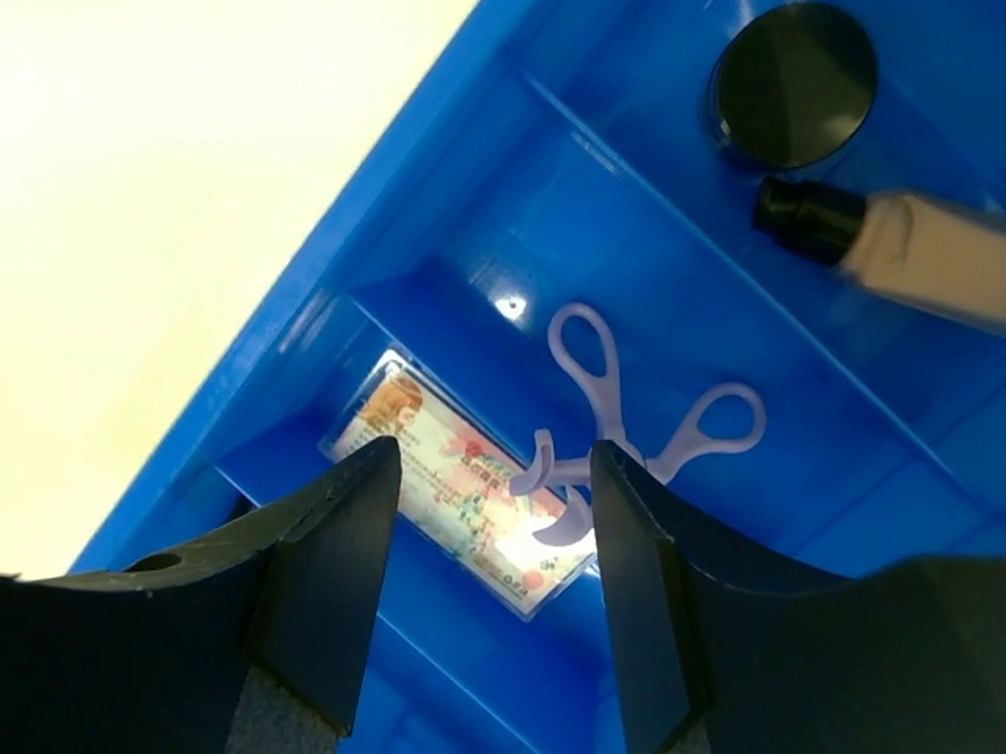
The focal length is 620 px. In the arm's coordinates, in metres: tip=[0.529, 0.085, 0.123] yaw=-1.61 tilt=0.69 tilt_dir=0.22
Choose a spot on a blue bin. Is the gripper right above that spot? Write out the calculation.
Blue bin: at (550, 172)
Where the gripper would land: (555, 370)
Offset right in the picture ≈ -0.003 m
Offset up in the picture ≈ 0.075 m
Picture right, in the arm's axes = (cos(yaw), sin(yaw)) = (cos(-1.61), sin(-1.61)) = (-0.039, -0.999)
Picture up, in the arm's axes = (-sin(yaw), cos(yaw)) = (0.999, -0.039)
Move = offset right · picture right + offset up · picture up = -0.003 · (-0.039, -0.999) + 0.075 · (0.999, -0.039) = (0.075, 0.000) m
Goal = tip + move = (0.529, 0.085) + (0.075, 0.000) = (0.604, 0.085) m
Distance to move = √(0.075² + 0.000²) = 0.075 m
Lined up (within 0.02 m)? 0.075 ≥ 0.02, so no
